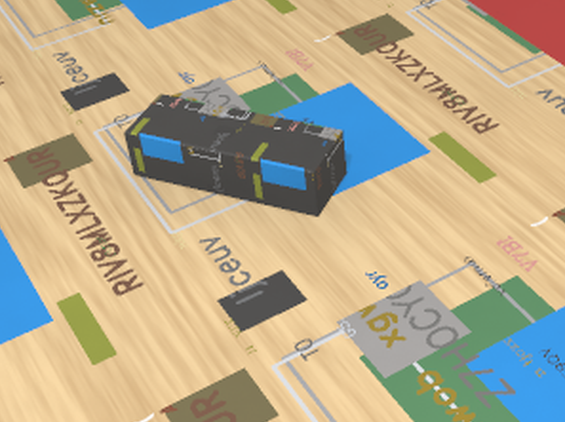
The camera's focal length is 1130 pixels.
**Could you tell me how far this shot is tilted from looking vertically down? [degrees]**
50

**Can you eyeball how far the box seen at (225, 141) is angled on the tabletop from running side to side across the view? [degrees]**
26

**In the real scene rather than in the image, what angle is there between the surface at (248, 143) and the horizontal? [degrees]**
0

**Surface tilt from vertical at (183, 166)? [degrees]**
0

